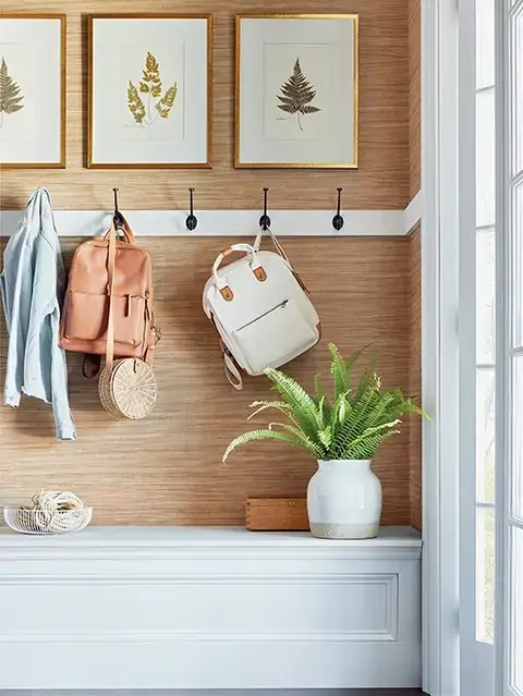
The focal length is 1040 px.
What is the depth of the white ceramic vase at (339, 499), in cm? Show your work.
Edges: (344, 460), (344, 539)
Real size: about 21.9 cm
Apparent size = 539 - 460 = 79 px
Depth = focal length * real size / apparent size = 1040 * 21.9 / 79 = 288.3 cm
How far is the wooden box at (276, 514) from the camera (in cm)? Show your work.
Edges: (245, 514), (307, 514)
Real size: about 18.1 cm
Apparent size = 307 - 245 = 62 px
Depth = focal length * real size / apparent size = 1040 * 18.1 / 62 = 303.6 cm
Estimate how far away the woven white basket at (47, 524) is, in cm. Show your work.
Edges: (5, 521), (90, 520)
Real size: about 24.4 cm
Apparent size = sqrt((90 - 5)^2 + (521 - 520)^2) = 85 px
Depth = focal length * real size / apparent size = 1040 * 24.4 / 85 = 298.5 cm
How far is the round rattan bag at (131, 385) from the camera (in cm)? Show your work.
Edges: (130, 358), (130, 419)
Real size: about 18.2 cm
Apparent size = 419 - 358 = 61 px
Depth = focal length * real size / apparent size = 1040 * 18.2 / 61 = 310.3 cm
